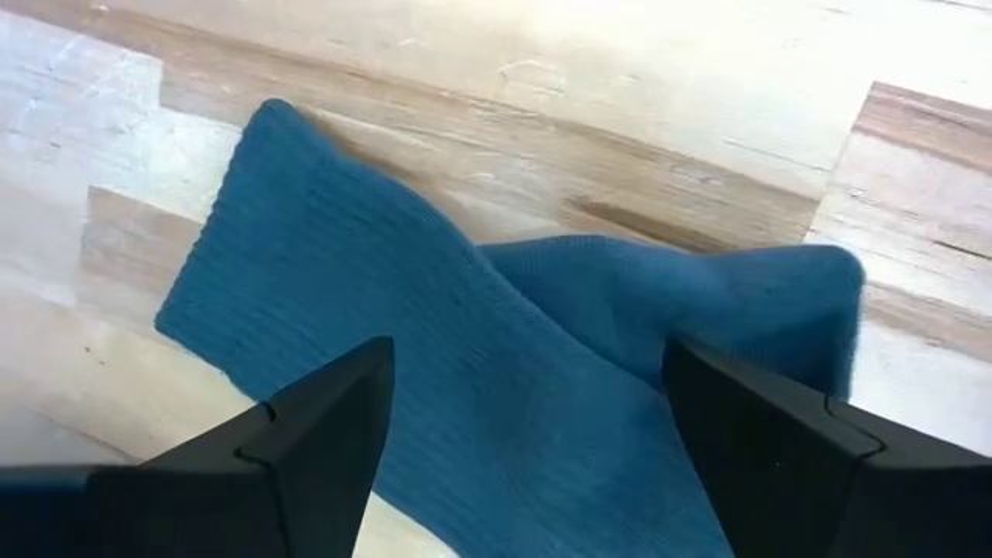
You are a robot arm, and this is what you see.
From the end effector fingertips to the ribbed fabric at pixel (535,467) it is 1.5 inches.
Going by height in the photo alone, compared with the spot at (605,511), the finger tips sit higher.
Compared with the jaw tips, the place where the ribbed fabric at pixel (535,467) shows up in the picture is lower.
